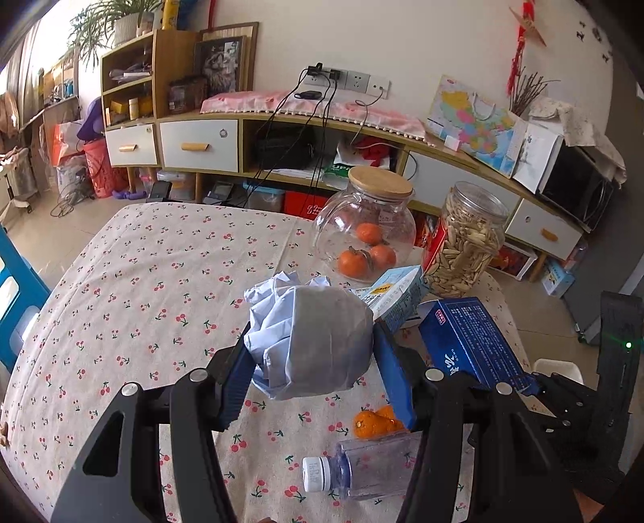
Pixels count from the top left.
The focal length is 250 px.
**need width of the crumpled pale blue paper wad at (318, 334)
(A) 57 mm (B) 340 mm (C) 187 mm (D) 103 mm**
A

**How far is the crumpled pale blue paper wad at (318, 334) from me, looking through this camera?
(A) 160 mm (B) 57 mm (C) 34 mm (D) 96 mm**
D

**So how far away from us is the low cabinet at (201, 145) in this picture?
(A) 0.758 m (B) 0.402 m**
A

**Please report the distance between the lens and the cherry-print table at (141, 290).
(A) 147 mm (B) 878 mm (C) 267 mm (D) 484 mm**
C

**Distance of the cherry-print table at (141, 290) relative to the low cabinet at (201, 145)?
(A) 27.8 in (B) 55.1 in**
A

